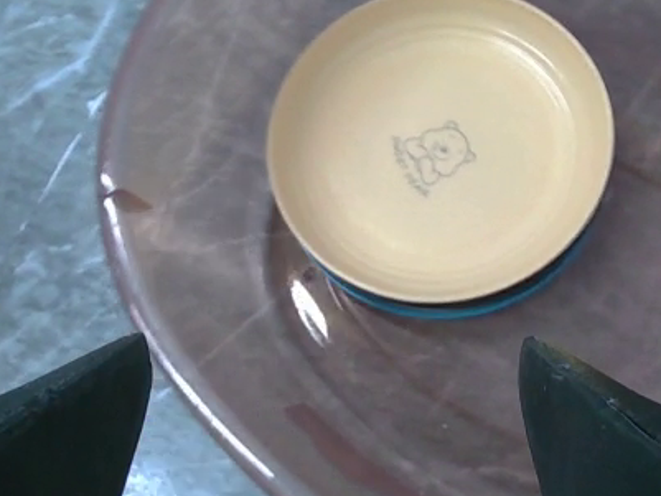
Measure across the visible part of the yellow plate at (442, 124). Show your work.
True size ≈ 19.9 cm
Opposite edges: (267, 144), (612, 144)
Apparent size = 612 − 267 = 345 px
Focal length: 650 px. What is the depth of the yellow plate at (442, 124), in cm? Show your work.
Distance = focal length × true size ÷ apparent size = 650 × 19.9 ÷ 345 = 37.5 cm
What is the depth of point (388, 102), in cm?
41.0
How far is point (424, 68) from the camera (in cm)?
41.1
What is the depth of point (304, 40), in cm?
47.5
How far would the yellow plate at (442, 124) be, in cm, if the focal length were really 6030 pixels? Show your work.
Distance = focal length × true size ÷ apparent size = 6030 × 19.9 ÷ 345 = 347.8 cm
